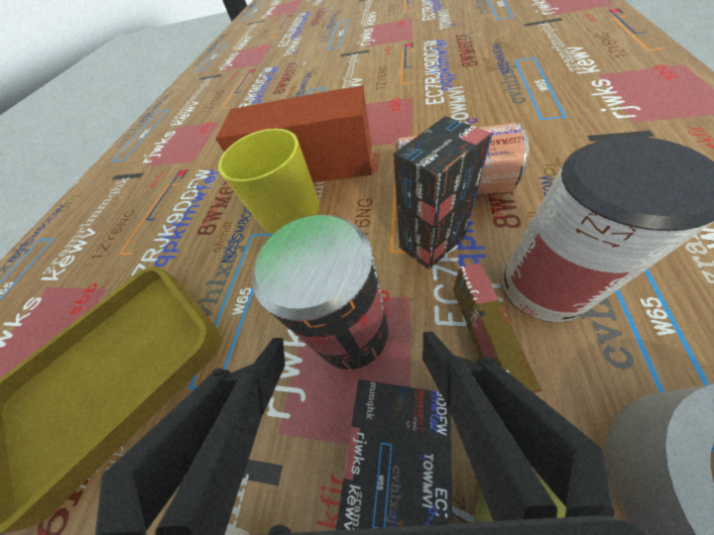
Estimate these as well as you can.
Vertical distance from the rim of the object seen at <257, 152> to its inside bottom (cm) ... 8.2 cm
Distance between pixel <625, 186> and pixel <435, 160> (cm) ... 9.5 cm
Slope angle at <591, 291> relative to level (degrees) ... 90°
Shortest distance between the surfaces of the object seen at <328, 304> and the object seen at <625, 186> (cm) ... 10.5 cm
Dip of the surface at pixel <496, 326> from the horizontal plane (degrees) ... 0°
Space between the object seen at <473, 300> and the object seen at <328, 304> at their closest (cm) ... 6.5 cm
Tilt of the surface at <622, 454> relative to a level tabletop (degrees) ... 90°
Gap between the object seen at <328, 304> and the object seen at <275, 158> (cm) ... 10.9 cm
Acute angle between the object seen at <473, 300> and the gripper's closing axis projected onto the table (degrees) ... 85°
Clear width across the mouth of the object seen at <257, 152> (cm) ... 7.9 cm
